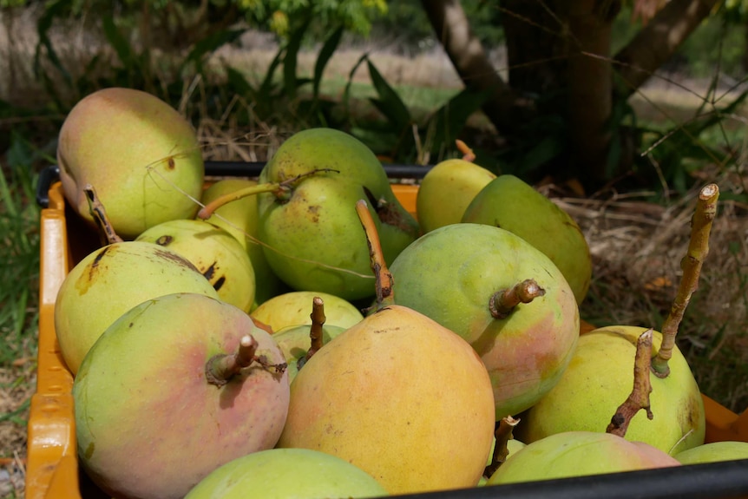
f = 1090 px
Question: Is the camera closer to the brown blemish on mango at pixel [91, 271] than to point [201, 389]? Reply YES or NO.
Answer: NO

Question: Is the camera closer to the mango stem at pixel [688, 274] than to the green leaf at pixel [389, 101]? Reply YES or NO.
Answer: YES

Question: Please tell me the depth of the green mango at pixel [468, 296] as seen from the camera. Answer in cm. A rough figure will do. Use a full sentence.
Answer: From where the picture was taken, the green mango at pixel [468, 296] is about 55 cm away.

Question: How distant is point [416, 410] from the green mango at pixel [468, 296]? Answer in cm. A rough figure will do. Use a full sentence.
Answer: The 3D distance between the green mango at pixel [468, 296] and point [416, 410] comes to 8 cm.

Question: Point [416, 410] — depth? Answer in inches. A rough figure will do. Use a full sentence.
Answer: Along the camera's viewing axis, point [416, 410] is 19 in out.

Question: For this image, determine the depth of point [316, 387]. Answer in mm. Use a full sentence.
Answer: From the viewpoint of this photo, point [316, 387] is 505 mm away.

